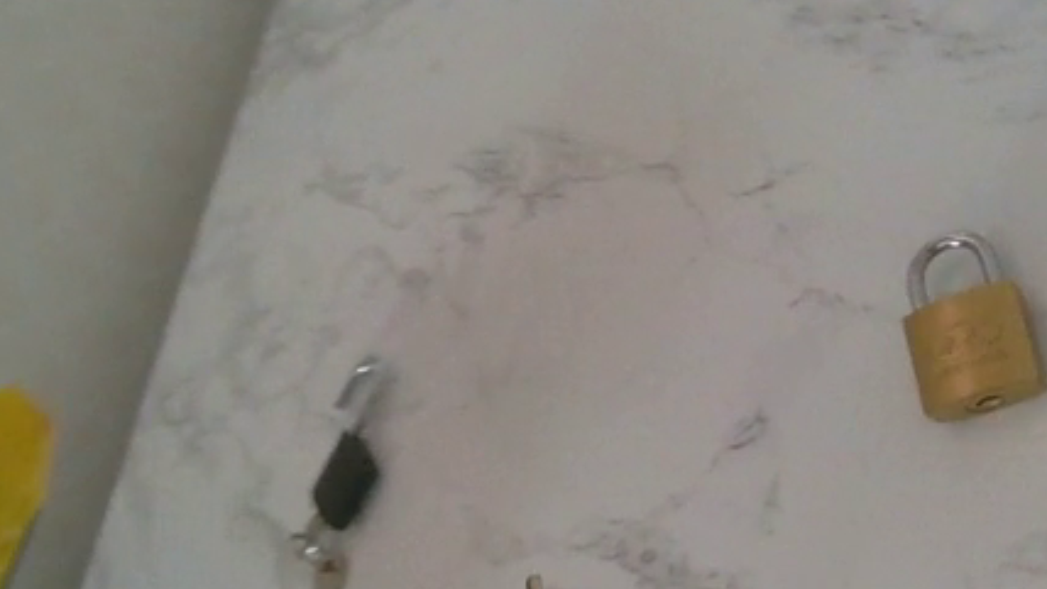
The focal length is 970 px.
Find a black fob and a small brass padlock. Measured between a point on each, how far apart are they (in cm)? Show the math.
Black fob: pixel (336, 509), depth: about 36.4 cm
Small brass padlock: pixel (974, 338), depth: about 20.1 cm
Gap across the image: about 18.1 cm
Depth gap = 36.4 - 20.1 = 16.3 cm
Distance = sqrt(gap across the image^2 + depth gap^2) = sqrt(18.1^2 + 16.3^2) = 24.4 cm
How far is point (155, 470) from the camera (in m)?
0.547
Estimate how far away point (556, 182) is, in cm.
34.4
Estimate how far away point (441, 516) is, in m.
0.336
